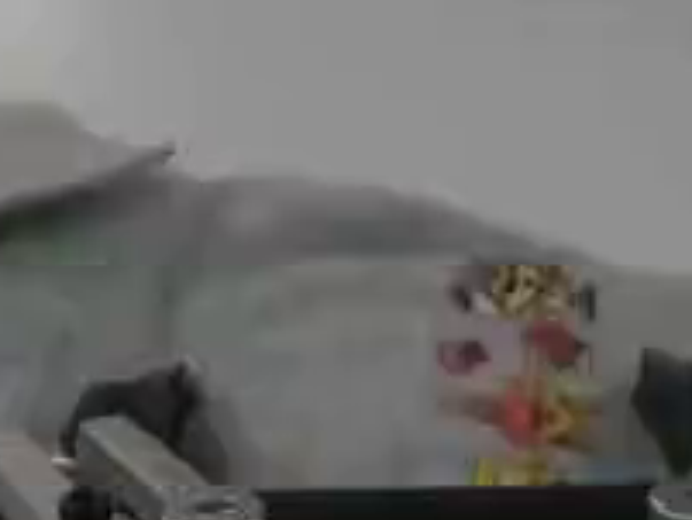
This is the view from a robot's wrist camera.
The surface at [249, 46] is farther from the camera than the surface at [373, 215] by eight centimetres.
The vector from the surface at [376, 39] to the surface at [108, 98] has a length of ten centimetres.
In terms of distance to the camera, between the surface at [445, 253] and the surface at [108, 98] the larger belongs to the surface at [108, 98].
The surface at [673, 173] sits thirty-two centimetres from the camera.
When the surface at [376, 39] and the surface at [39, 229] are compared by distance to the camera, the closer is the surface at [39, 229].
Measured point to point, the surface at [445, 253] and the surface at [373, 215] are two centimetres apart.
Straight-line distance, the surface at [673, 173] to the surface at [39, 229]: eighteen centimetres.
